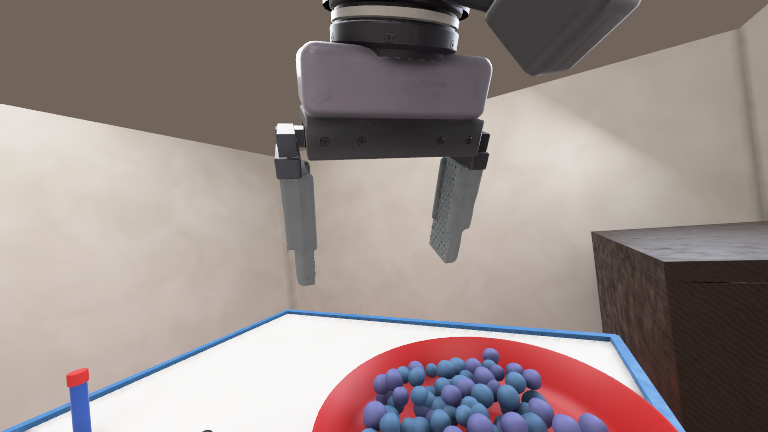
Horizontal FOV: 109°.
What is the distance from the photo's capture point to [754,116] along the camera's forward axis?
1376 mm

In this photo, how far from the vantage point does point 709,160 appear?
1.47 m

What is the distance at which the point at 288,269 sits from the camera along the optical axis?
290.6cm

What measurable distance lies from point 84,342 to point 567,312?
2.87 metres

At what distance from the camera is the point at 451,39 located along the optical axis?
0.411ft

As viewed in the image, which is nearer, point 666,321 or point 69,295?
point 666,321

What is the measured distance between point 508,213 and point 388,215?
3.045 ft

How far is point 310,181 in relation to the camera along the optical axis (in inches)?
5.85

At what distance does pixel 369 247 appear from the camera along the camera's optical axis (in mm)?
2454

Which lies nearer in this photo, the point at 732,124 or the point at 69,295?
the point at 732,124

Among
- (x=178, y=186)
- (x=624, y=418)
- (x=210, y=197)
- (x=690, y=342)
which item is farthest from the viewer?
(x=210, y=197)

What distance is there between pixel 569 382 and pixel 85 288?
2.31 metres

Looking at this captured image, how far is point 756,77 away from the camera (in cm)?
133.9

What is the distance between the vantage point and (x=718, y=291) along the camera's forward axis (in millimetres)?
633

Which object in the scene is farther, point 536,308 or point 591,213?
point 536,308

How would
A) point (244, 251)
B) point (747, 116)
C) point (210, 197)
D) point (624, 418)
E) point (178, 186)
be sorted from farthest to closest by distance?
1. point (244, 251)
2. point (210, 197)
3. point (178, 186)
4. point (747, 116)
5. point (624, 418)

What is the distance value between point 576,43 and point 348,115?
3.48 inches

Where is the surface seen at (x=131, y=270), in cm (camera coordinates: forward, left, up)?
(178.0, 161.2, -34.8)

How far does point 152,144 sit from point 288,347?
6.504ft

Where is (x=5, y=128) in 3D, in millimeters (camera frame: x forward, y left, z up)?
(1400, 1901, 439)

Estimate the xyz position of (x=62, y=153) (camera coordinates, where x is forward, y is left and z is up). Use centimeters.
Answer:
(156.5, 180.4, 35.1)

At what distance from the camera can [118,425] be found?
0.52 m

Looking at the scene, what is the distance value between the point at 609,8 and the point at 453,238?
0.15m
